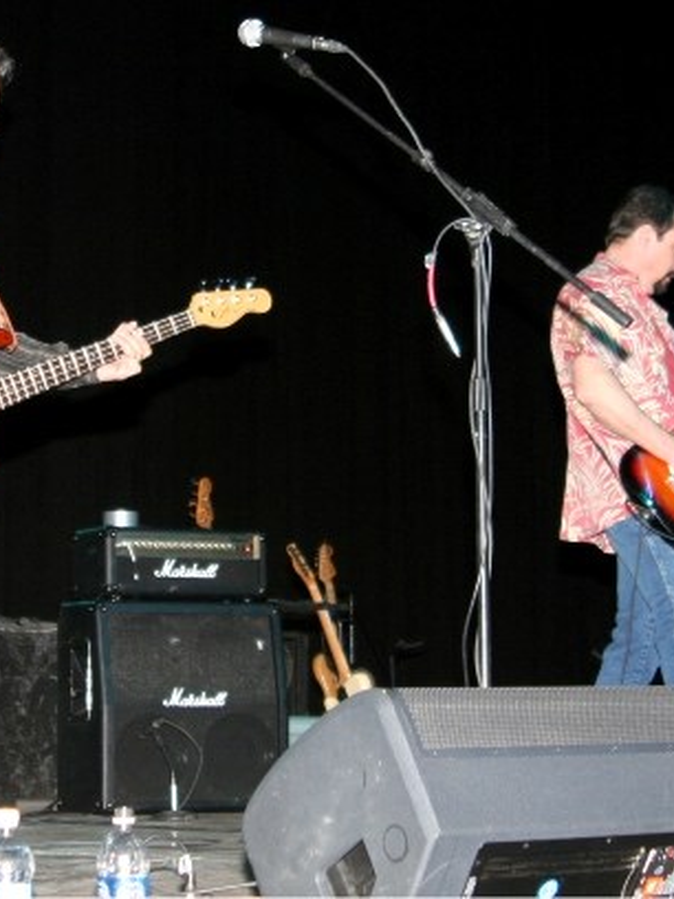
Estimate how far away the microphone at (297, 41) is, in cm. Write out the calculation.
Edge pixels: (238, 39), (348, 47)
True size parallel to the image plane ≈ 23.4 cm
Size in the image = √((348 − 238)² + (47 − 39)²) = 110 px
Focal length ≈ 1710 px
Depth = focal length × true size ÷ size in the image = 1710 × 23.4 ÷ 110 = 363.8 cm
